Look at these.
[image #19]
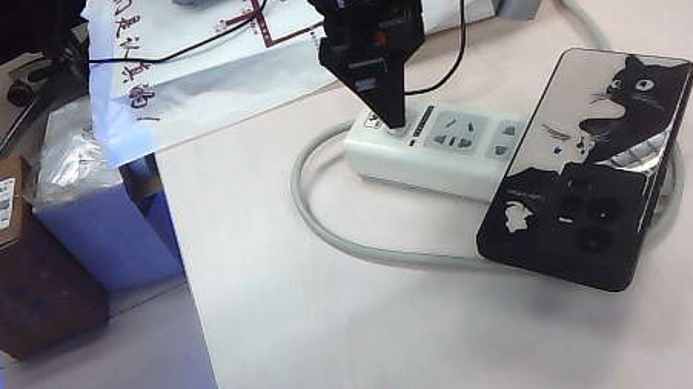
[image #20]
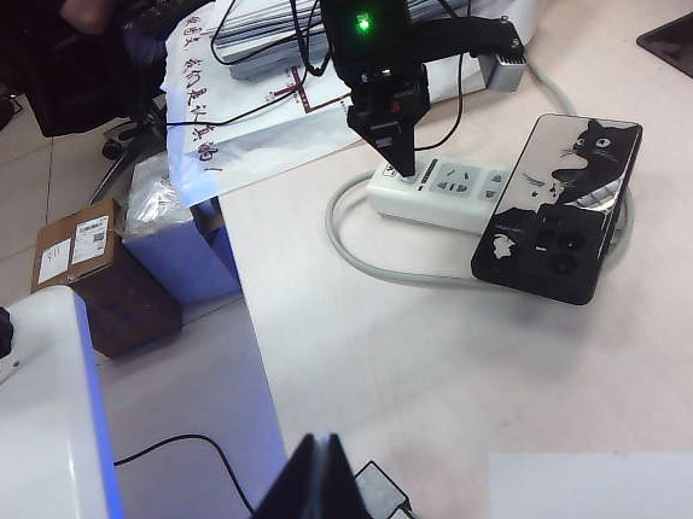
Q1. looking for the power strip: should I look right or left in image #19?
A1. right

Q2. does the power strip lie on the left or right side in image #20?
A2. right

